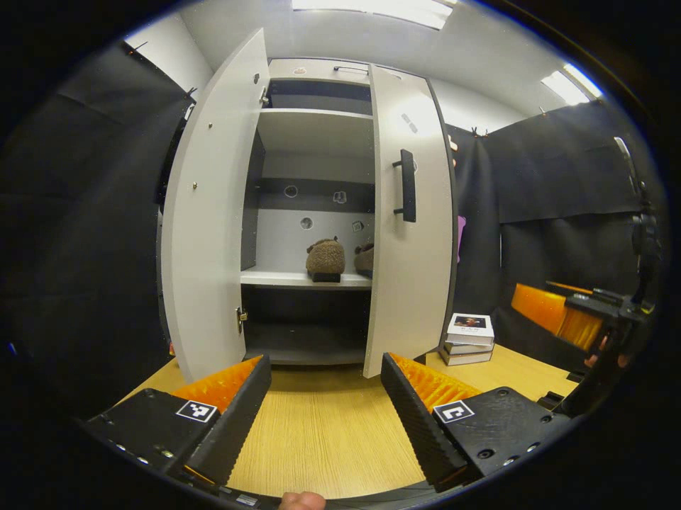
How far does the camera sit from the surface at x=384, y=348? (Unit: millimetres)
approx. 281 millimetres
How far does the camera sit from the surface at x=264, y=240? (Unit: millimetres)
approx. 707 millimetres
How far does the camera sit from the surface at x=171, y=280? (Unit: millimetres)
approx. 171 millimetres
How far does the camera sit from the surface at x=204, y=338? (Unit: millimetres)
approx. 233 millimetres
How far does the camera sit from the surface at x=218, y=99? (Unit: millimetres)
approx. 200 millimetres
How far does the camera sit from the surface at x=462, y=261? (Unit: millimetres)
approx. 1025 millimetres
